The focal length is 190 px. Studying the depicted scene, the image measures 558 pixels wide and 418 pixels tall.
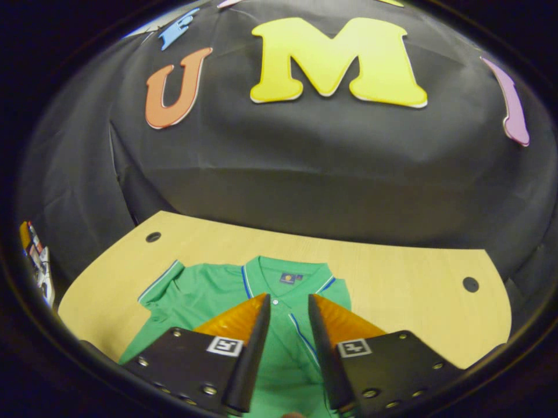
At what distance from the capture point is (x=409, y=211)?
1.053 ft

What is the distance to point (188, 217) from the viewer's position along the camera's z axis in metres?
0.538

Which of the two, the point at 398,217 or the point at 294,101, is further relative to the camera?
the point at 398,217

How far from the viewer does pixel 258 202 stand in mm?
441

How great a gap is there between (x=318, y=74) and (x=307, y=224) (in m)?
0.376

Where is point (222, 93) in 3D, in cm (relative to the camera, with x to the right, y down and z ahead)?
(-13.7, -30.6, 33.9)

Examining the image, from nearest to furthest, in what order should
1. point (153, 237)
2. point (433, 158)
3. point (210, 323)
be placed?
point (210, 323)
point (433, 158)
point (153, 237)

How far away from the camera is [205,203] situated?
50.1 centimetres

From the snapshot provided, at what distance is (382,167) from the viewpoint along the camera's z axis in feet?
0.981

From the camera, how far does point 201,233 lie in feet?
1.499

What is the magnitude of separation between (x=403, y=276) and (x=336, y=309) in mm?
278

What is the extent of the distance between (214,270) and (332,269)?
233 millimetres

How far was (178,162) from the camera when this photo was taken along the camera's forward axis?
455 mm

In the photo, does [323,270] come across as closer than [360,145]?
No

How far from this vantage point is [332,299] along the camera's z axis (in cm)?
26.4

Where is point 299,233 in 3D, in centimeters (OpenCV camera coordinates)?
(5.0, 6.7, 45.1)

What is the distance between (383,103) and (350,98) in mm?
63

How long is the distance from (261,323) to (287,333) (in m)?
0.171

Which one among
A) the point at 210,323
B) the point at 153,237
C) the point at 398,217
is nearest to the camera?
the point at 210,323

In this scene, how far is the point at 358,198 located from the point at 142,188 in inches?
28.40

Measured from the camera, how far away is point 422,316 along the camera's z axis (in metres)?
0.185

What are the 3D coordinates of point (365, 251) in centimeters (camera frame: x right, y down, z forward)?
(19.3, 10.7, 37.3)

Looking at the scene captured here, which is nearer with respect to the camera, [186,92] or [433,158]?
[433,158]
